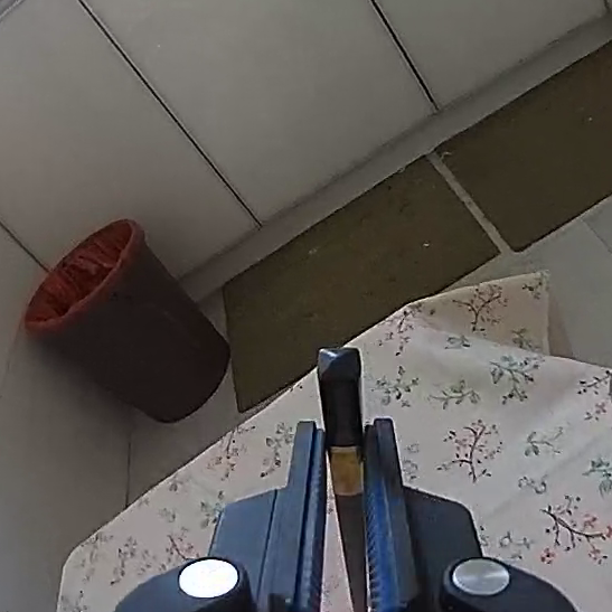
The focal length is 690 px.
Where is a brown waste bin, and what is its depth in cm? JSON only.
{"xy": [111, 307], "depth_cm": 103.9}
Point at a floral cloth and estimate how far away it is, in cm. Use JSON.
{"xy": [595, 478], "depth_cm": 44.0}
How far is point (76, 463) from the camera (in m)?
1.054
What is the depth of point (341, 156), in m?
1.302
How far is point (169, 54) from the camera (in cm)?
111.7
